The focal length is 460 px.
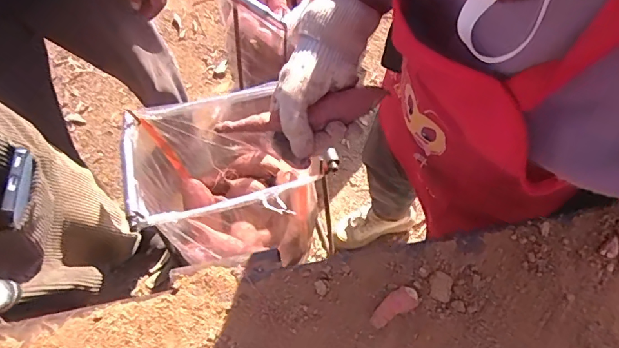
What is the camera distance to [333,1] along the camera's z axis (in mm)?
427

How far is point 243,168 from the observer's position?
3.193 ft

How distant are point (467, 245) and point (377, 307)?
0.091m

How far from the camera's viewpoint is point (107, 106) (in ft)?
5.066

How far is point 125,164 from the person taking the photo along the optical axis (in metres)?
0.686

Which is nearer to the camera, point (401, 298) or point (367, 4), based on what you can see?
point (401, 298)

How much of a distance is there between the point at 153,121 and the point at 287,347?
56.0 cm

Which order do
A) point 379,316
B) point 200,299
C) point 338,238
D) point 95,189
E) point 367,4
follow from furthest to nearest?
point 338,238 > point 95,189 > point 367,4 > point 200,299 > point 379,316

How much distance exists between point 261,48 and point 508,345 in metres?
0.795

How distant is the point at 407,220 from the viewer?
1.276 meters

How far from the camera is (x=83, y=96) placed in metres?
1.557

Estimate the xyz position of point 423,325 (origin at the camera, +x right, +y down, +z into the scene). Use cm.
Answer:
(8.9, 11.8, 35.9)

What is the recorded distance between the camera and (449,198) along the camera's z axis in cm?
58.9

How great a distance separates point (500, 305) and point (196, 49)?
1.498 metres

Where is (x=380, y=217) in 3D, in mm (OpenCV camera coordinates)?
(191, 117, 1228)

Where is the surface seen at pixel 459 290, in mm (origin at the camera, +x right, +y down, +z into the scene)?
(119, 92, 364)

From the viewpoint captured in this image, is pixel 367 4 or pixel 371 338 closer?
pixel 371 338

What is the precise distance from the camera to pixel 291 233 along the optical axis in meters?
0.881

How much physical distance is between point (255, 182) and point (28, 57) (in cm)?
48.1

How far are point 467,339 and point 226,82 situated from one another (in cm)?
137.2

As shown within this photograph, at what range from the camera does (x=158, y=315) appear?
38.9 centimetres

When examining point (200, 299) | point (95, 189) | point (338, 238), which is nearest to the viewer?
point (200, 299)

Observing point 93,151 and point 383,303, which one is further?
point 93,151
